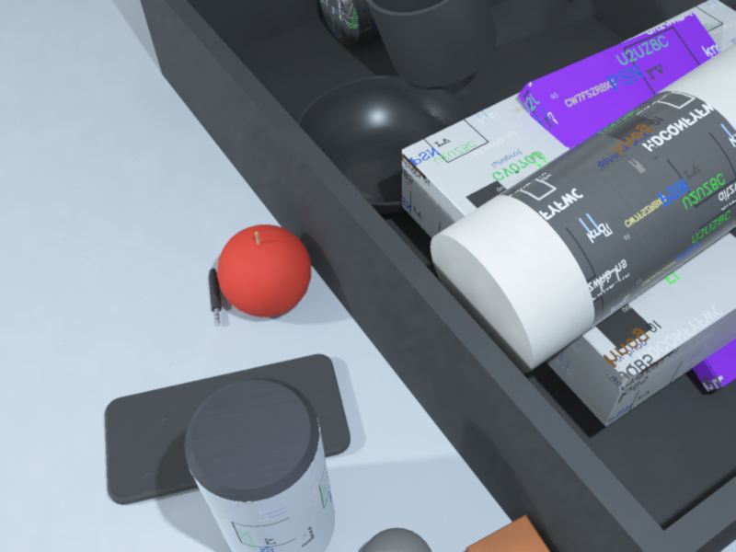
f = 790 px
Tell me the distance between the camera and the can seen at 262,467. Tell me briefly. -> About 14.6 in.
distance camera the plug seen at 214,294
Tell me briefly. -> Around 22.7 in.
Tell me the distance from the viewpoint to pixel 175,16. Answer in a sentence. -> Pixel 175,16 sits about 23.9 in away.
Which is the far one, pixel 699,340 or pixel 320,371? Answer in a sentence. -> It's pixel 320,371.
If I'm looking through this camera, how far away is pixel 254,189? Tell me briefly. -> About 25.3 in.
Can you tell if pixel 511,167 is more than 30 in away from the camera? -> No.
